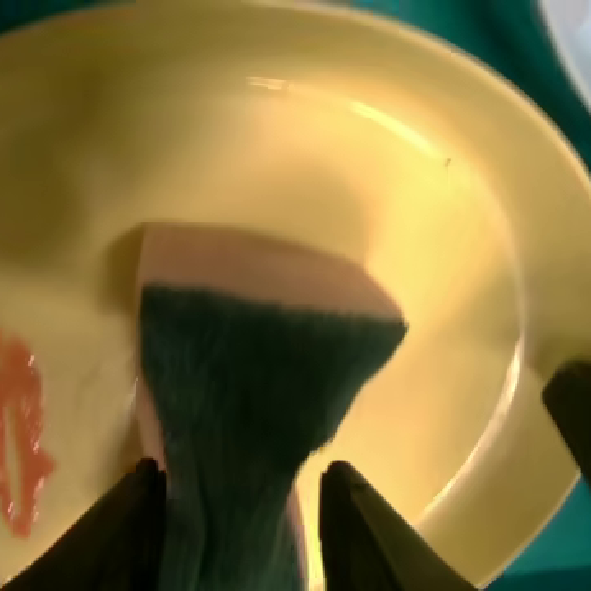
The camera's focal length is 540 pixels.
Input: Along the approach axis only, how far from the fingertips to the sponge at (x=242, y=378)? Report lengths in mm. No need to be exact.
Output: Approximately 8 mm.
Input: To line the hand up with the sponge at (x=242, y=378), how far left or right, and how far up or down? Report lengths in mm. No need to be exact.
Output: 1 mm to the right, 18 mm up.
